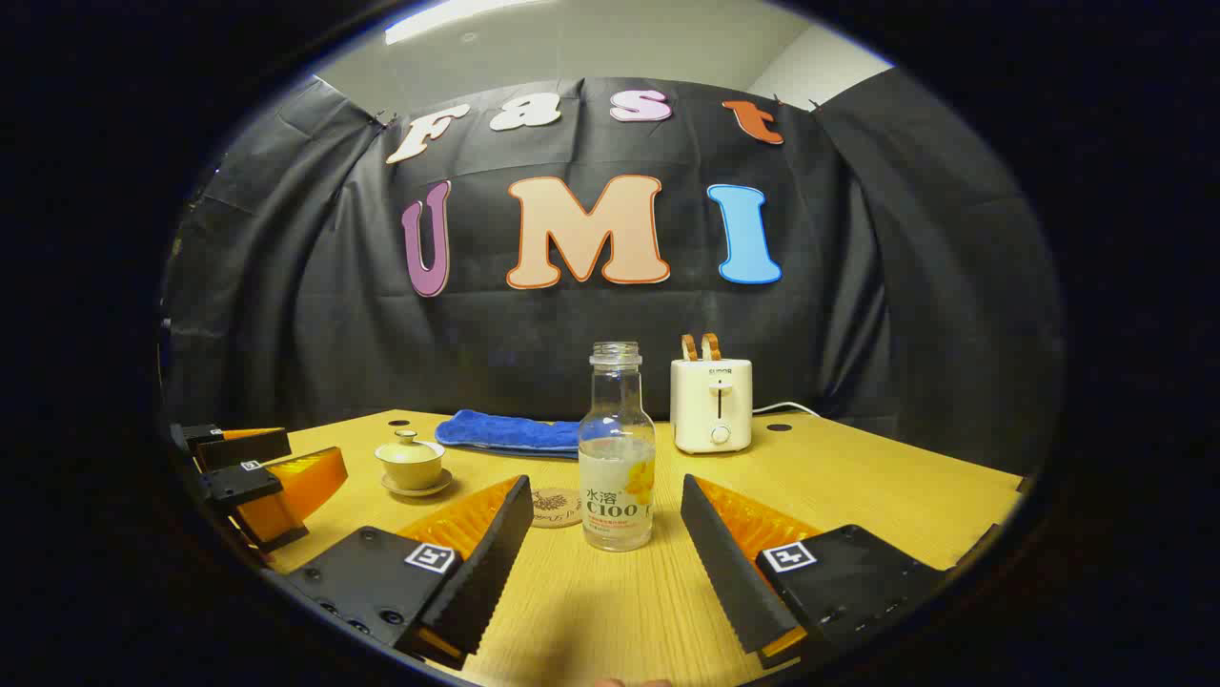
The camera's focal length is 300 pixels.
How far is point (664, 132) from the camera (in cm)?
73.7
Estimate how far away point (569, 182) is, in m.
0.744
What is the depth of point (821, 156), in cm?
67.7
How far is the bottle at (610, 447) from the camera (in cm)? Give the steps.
True size ≈ 6.6 cm
Edges: (579, 447), (655, 447)
Size in the image = 655 − 579 = 76 px
Depth = focal length × true size / size in the image = 300 × 6.6 / 76 = 26.1 cm
